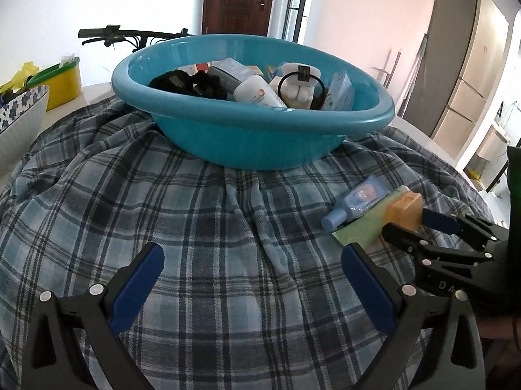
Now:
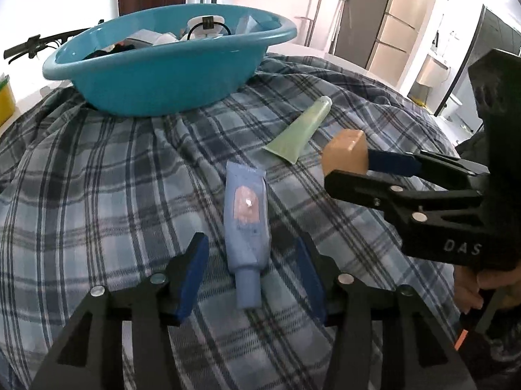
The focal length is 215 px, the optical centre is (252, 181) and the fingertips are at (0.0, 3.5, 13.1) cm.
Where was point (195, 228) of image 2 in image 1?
[249, 315]
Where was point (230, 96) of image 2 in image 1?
[312, 164]
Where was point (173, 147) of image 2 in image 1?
[243, 215]
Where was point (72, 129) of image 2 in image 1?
[134, 152]
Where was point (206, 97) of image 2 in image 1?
[288, 162]
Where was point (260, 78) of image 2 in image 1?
[344, 148]
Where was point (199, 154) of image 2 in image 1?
[270, 234]
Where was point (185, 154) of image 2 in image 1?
[255, 228]
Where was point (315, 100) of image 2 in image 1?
[394, 188]
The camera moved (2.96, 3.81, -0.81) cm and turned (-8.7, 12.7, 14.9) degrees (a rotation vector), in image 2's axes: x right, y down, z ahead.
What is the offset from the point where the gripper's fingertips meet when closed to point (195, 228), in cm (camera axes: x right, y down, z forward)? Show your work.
Same point in image 1: (249, 315)
Lens distortion: too large to triangulate
Estimated depth ≈ 14.3 cm
Right of the camera ≈ -4.0 cm
Down from the camera ≈ 3.2 cm
Offset = (right, down, depth) - fingertips = (-4.0, 3.2, 14.3) - (0.0, 3.5, 13.1) = (-4.0, -0.3, 1.2) cm
If I closed now, would that point be between the fingertips? maybe
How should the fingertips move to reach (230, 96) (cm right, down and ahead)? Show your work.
Same point in image 1: (312, 164)
Lens distortion: too large to triangulate
Estimated depth ≈ 25.6 cm
Right of the camera ≈ -2.8 cm
Down from the camera ≈ -10.8 cm
Offset = (right, down, depth) - fingertips = (-2.8, -10.8, 25.6) - (0.0, 3.5, 13.1) = (-2.8, -14.3, 12.5) cm
If I closed now, would that point be between the fingertips? no
